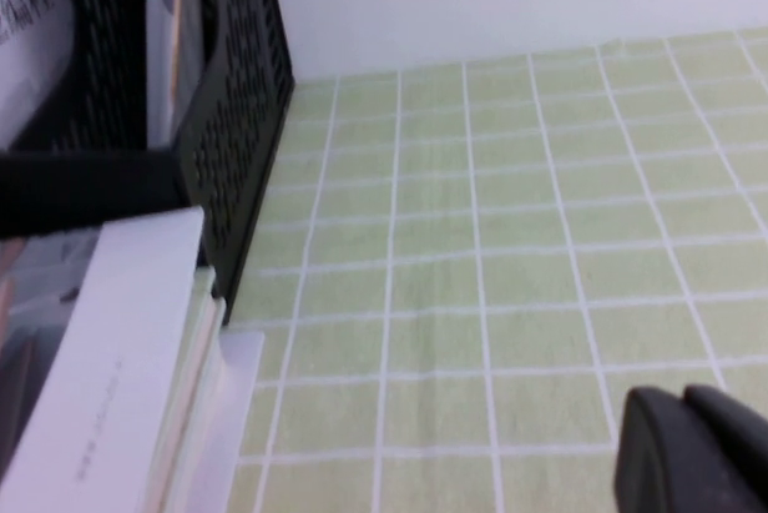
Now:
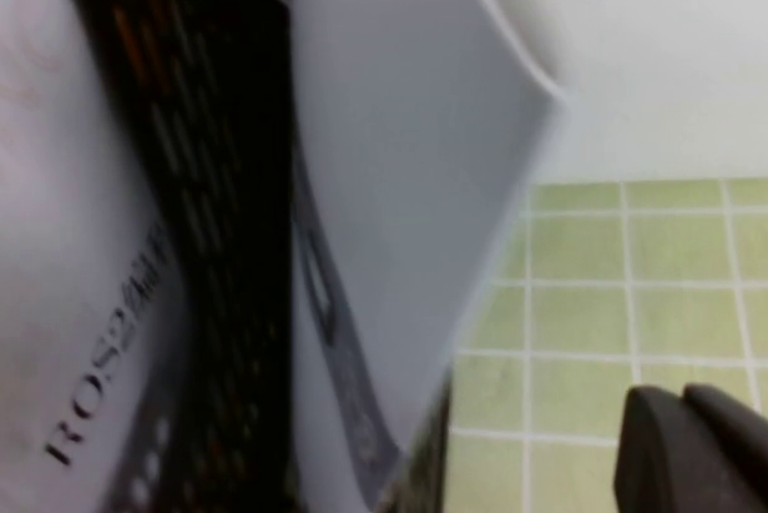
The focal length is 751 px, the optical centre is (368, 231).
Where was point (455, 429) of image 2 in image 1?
[273, 188]
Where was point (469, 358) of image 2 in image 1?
[287, 160]
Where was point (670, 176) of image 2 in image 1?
[432, 63]
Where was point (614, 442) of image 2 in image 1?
[380, 184]
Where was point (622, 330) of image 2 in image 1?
[394, 135]
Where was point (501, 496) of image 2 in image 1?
[300, 215]
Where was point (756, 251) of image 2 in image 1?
[484, 92]
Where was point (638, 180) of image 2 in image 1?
[413, 68]
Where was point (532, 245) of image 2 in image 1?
[339, 106]
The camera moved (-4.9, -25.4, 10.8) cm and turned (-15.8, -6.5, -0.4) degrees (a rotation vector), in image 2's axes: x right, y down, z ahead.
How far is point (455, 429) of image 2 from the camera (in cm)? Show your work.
Same point in image 1: (273, 188)
Lens distortion: small
With the camera's turn undone = (273, 188) rotated by (15.8, 6.5, 0.4) degrees = (357, -28)
Disparity in y = -28 − 429 = -457 px
Pixels from centre = -28 − 231 = -259 px
Depth = (focal length × move down − pixels from centre × move ahead) ÷ disparity = (751 × (-25.4) − (-259) × 10.8) ÷ (-457) = (-19075.4 − (-2797.2)) ÷ (-457) = -16278.2 ÷ (-457) = 35.6 cm
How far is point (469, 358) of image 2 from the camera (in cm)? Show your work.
Same point in image 1: (287, 160)
Lens distortion: small
With the camera's turn undone = (287, 160) rotated by (15.8, 6.5, 0.4) degrees = (372, -60)
Disparity in y = -60 − 358 = -418 px
Pixels from centre = -60 − 231 = -291 px
Depth = (focal length × move down − pixels from centre × move ahead) ÷ disparity = (751 × (-25.4) − (-291) × 10.8) ÷ (-418) = (-19075.4 − (-3142.8)) ÷ (-418) = -15932.6 ÷ (-418) = 38.1 cm
